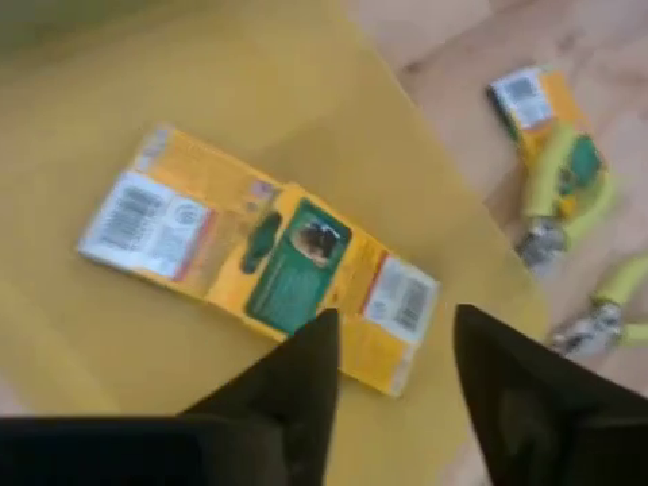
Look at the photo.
- Taking depth into account, what's the distance between the point at 402,97 and the point at 277,103?
- 8.7 cm
- Taking depth into account, what's the distance between the point at 118,97 and the point at 278,151?
- 8.2 cm
- Taking depth into account, what's the distance between the point at 384,250 and the point at 128,103?
- 14.9 cm
- camera to the point at 118,97 distance pls
- 22.4 cm
- Tell me how far into the scene the point at 384,250 sits, measured from the camera.
- 23.7 cm
- Need the closer of the point at 128,103 and the point at 402,97 to the camera.
- The point at 128,103
